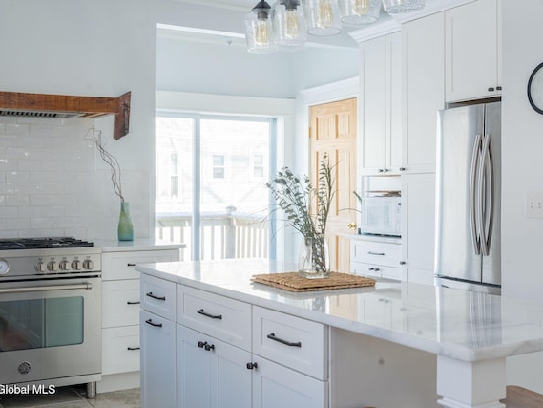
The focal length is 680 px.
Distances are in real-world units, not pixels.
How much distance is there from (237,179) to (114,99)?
3.00 m

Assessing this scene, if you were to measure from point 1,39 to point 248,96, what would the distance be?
2949 millimetres

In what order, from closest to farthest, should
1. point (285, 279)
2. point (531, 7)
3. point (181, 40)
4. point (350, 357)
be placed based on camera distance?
1. point (350, 357)
2. point (285, 279)
3. point (531, 7)
4. point (181, 40)

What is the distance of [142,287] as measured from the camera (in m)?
3.36

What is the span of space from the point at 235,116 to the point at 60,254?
348 cm

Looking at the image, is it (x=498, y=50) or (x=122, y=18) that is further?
(x=122, y=18)

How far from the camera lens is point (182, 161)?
6.95 m

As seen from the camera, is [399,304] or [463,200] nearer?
[399,304]

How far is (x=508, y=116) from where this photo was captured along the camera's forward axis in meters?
3.38

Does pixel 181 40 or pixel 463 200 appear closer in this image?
pixel 463 200

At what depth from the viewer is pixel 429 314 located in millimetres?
2002

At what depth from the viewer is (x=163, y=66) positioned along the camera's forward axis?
652 centimetres

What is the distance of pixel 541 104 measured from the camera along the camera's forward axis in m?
3.21

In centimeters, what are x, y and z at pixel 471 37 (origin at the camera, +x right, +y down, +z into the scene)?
(127, -105, 430)

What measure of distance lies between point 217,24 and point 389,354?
3.76 metres

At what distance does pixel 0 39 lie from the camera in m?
4.55

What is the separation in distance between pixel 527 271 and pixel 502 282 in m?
0.16

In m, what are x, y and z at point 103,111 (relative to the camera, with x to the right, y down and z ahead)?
(-1.08, -0.60, 4.35)

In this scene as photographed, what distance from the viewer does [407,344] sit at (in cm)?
172

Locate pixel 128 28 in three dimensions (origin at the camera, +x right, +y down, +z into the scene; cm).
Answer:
(-106, -129, 498)

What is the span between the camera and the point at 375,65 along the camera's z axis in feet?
18.1

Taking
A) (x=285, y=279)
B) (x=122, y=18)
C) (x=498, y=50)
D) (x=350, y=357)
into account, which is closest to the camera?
(x=350, y=357)

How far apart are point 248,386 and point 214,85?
4.81 meters
